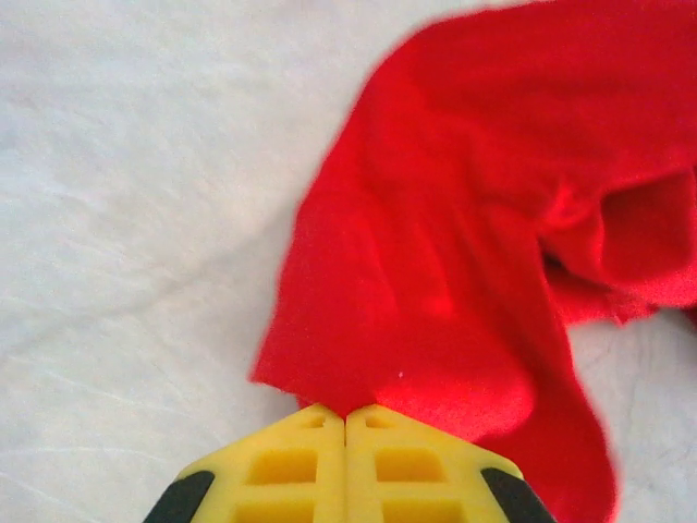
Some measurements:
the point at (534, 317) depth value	19.2 centimeters.
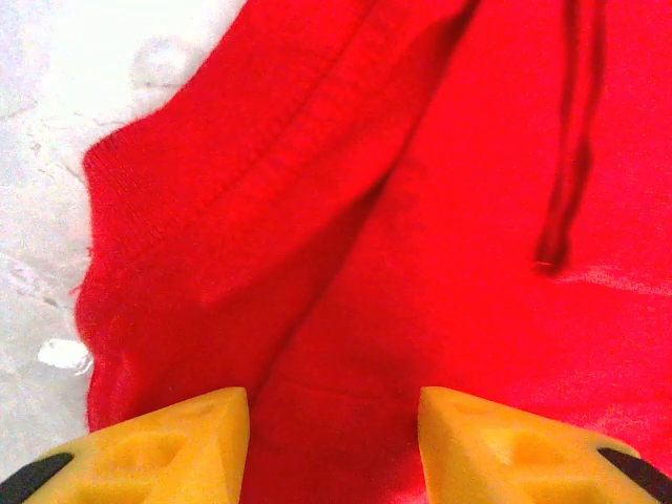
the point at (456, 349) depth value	9.7 centimeters.
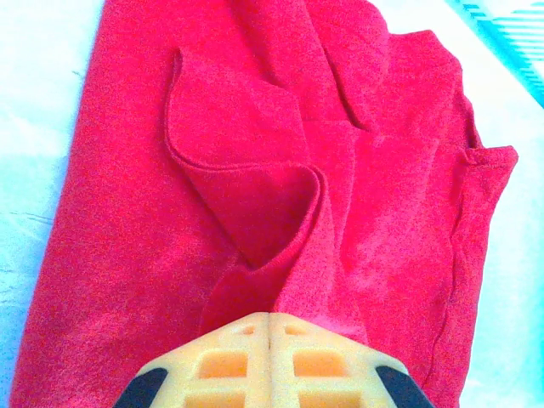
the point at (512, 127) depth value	28.5 centimeters.
